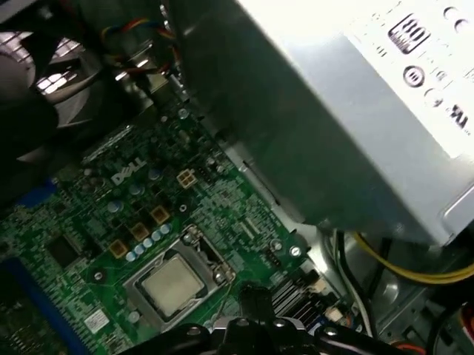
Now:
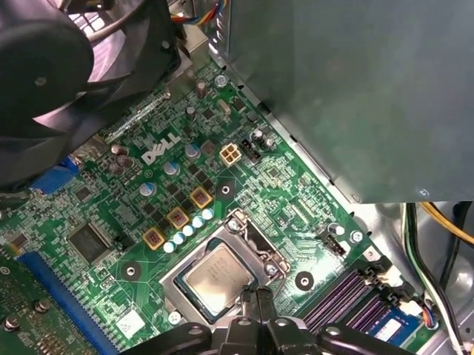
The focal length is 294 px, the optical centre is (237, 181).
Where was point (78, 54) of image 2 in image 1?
[43, 116]
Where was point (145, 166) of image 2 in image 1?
[114, 185]
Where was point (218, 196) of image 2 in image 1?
[176, 213]
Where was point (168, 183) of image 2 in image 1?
[133, 201]
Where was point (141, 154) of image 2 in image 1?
[111, 175]
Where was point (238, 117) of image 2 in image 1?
[197, 146]
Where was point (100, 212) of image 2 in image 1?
[74, 224]
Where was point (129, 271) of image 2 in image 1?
[97, 276]
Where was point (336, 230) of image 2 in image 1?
[275, 245]
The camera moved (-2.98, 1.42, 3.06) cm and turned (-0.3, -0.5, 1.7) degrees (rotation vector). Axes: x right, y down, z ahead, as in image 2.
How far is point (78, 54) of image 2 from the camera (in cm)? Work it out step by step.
Same point in image 1: (43, 116)
Lens distortion: small
With the camera's turn undone = (43, 116) rotated by (0.3, 0.5, -1.7) degrees = (45, 120)
Disparity in y = 120 - 54 = 66 px
Pixels from centre = 120 - 181 = -61 px
Depth = (focal length · move down - pixels from centre · move ahead) / disparity = (294 · 1.42 - (-61) · 3.06) / 66 = (417.48 - (-186.66)) / 66 = 604.14 / 66 = 9.2 cm
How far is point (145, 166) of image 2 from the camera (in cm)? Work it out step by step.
Same point in image 1: (114, 185)
Lens distortion: small
With the camera's turn undone = (114, 185) rotated by (0.3, 0.5, -1.7) degrees = (117, 187)
Disparity in x = 117 - 145 = -28 px
Pixels from centre = 117 - 237 = -120 px
Depth = (focal length · move right - pixels from centre · move ahead) / disparity = (294 · (-2.98) - (-120) · 3.06) / (-28) = (-876.12 - (-367.2)) / (-28) = -508.92 / (-28) = 18.2 cm
